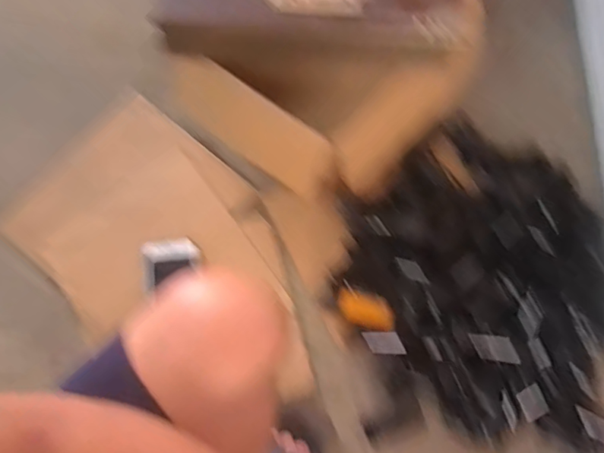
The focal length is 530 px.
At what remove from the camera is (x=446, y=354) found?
2.271ft

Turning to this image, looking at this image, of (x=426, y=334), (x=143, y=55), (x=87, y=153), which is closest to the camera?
(x=426, y=334)

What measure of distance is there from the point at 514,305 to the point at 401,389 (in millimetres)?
184

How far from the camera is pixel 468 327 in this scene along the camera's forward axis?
695 mm

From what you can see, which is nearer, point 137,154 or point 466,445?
point 466,445

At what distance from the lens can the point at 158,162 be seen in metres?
0.80

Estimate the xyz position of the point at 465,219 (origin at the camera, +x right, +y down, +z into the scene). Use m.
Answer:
(0.228, -0.010, 0.756)

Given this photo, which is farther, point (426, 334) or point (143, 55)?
point (143, 55)

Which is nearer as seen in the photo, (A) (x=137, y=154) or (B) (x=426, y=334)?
(B) (x=426, y=334)

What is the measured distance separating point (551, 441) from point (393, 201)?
375 mm

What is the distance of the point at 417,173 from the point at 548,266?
0.21m

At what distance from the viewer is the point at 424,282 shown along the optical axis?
71.9 centimetres

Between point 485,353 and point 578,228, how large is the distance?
9.45 inches

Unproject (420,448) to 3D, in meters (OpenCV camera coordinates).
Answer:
(0.157, 0.295, 0.714)

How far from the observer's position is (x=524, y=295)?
707mm

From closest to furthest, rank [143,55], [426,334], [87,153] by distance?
1. [426,334]
2. [87,153]
3. [143,55]

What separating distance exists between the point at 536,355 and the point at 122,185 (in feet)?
2.06

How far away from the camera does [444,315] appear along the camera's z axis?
2.297 feet

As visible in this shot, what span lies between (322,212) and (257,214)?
0.329 ft

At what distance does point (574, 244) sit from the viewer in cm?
76.5

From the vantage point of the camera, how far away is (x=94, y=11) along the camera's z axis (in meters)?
0.82

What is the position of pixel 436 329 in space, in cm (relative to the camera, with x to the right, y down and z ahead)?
(17.5, 13.5, 70.4)

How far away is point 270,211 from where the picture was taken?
2.620 ft
